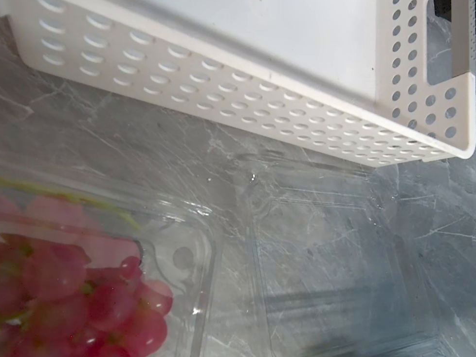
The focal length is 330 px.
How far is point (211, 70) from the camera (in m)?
0.147
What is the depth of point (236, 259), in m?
0.222
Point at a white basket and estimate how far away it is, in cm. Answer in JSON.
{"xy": [269, 36], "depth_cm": 24.6}
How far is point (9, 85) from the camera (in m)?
0.160
